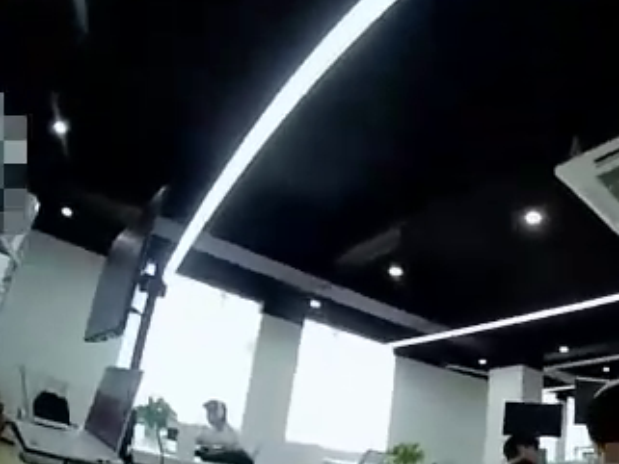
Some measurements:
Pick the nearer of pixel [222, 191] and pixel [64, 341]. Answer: Pixel [222, 191]
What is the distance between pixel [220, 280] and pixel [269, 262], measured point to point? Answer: About 0.83 meters
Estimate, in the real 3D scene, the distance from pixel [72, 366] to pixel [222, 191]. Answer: About 2.69 meters
